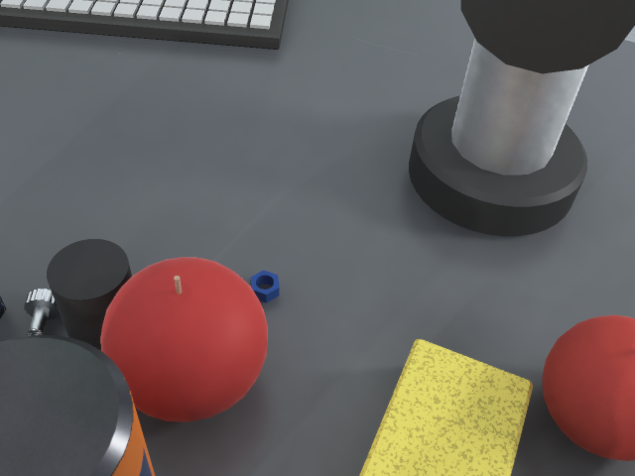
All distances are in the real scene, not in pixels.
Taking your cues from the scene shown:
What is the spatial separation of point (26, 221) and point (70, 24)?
0.219m

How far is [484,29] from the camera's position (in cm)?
35.8

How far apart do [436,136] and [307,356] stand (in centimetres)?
17.6

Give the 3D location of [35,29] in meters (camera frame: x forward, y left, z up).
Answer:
(0.581, 0.238, 0.176)

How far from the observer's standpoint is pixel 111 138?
49.2 cm

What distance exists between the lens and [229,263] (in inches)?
16.55

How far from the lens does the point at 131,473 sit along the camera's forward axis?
0.238 metres

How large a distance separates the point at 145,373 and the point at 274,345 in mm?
95

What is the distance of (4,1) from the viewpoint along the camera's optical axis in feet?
1.891

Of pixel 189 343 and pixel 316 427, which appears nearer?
pixel 189 343

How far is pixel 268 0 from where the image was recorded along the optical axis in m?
0.600

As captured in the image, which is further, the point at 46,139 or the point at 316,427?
the point at 46,139

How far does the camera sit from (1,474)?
0.215 meters

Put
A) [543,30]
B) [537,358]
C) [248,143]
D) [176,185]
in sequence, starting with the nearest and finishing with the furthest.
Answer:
1. [543,30]
2. [537,358]
3. [176,185]
4. [248,143]

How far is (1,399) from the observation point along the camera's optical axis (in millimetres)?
232

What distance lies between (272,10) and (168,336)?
1.231 ft

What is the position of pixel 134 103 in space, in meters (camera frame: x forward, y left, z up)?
(0.521, 0.138, 0.102)
